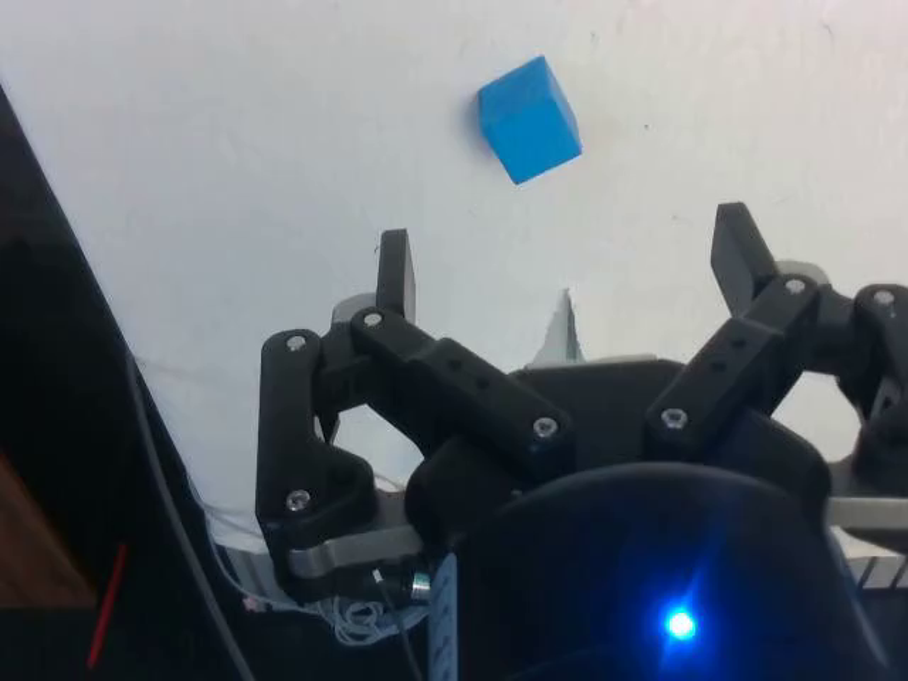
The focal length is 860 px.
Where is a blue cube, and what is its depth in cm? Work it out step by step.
Location: (529, 121)
Edge pixels: (502, 76), (550, 169)
Size in pixels = sqrt((550 - 502)**2 + (169 - 76)**2) = 105 px
Real size ~ 6.8 cm
Depth = focal length * real size / size in pixels = 860 * 6.8 / 105 = 55.7 cm
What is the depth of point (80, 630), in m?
1.151
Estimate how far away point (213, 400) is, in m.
0.799
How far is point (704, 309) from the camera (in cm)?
71.1
